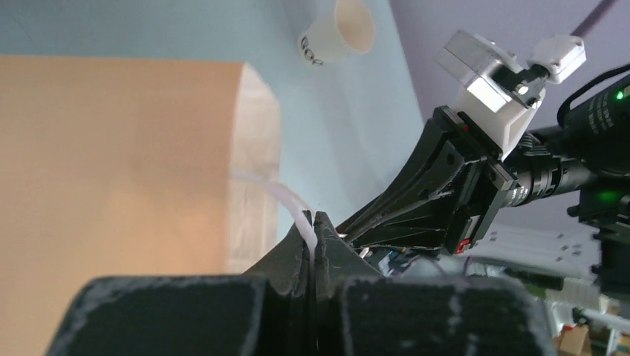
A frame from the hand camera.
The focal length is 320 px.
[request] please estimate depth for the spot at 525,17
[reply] Roughly 0.621 m from the viewpoint.
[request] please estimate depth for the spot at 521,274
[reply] Roughly 1.051 m from the viewpoint.
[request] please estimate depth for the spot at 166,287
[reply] Roughly 0.034 m from the viewpoint.
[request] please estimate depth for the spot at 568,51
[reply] Roughly 0.173 m from the viewpoint.
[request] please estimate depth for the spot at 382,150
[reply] Roughly 0.683 m from the viewpoint.
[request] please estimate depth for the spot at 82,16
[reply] Roughly 0.356 m from the viewpoint.
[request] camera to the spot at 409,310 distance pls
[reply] Close to 0.032 m.
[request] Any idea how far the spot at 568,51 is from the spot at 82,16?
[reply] They're about 0.455 m apart.
